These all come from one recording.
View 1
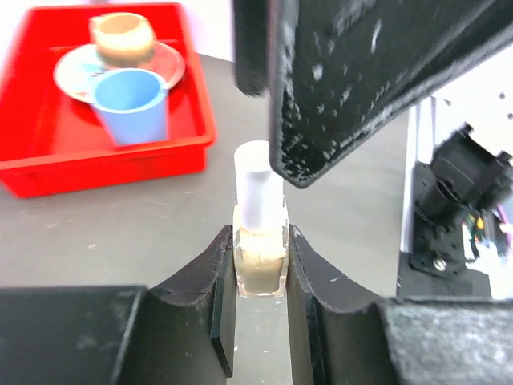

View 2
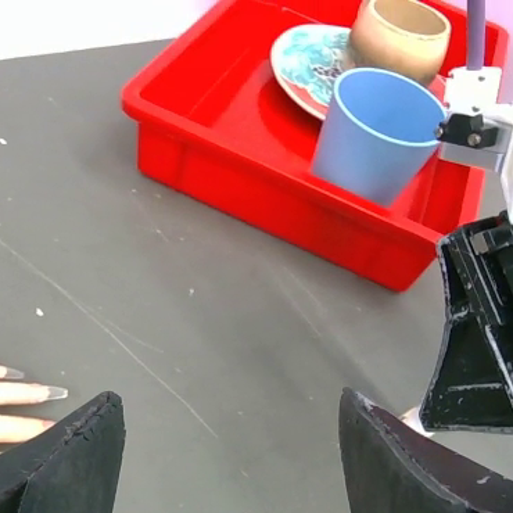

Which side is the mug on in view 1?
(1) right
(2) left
(2) left
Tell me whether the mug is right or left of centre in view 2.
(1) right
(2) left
(1) right
